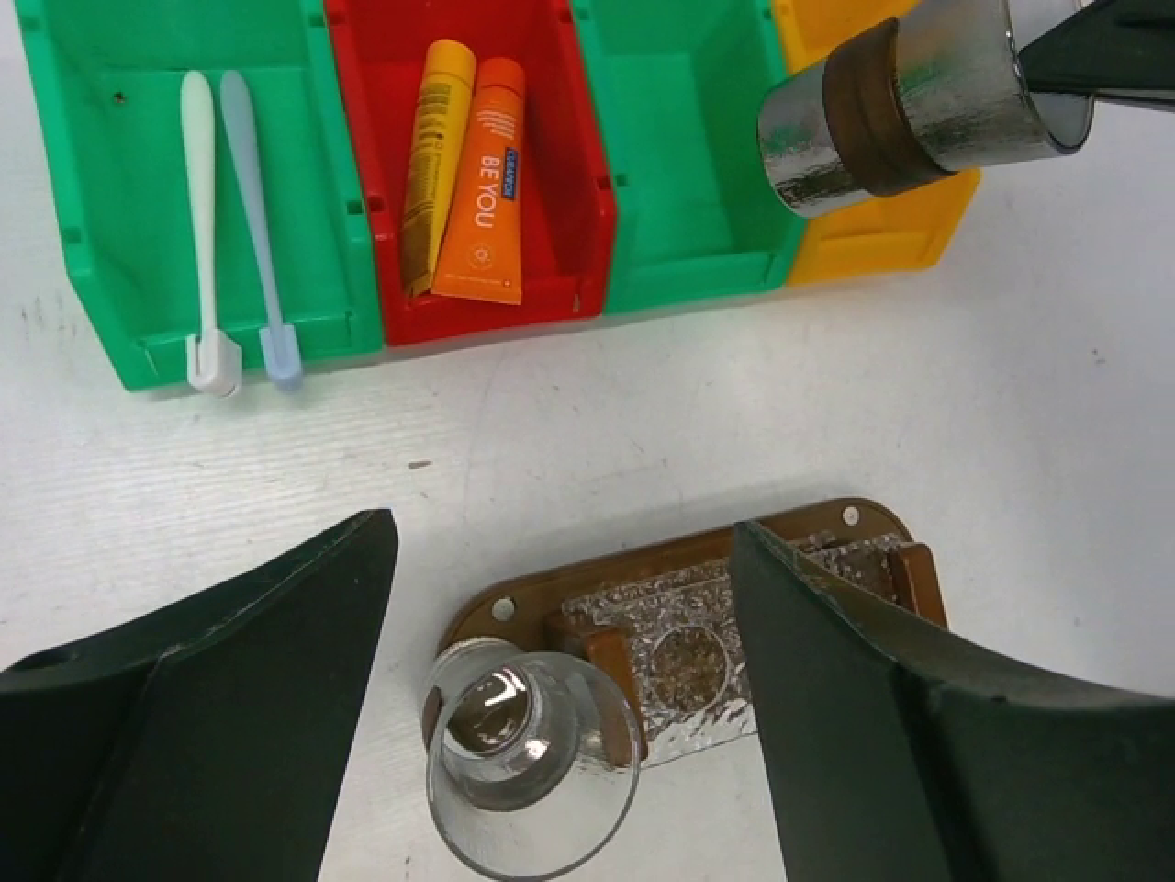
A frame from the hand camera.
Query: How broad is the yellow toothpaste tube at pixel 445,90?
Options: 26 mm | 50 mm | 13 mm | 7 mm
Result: 26 mm
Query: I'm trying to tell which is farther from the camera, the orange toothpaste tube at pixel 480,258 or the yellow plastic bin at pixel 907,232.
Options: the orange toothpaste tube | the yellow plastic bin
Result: the yellow plastic bin
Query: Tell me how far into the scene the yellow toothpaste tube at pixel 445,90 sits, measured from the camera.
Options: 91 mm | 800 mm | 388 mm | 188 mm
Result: 388 mm
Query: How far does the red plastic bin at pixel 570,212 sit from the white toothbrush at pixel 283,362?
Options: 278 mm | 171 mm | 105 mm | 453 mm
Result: 171 mm
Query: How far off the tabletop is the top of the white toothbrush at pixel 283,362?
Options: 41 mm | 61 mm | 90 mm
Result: 61 mm
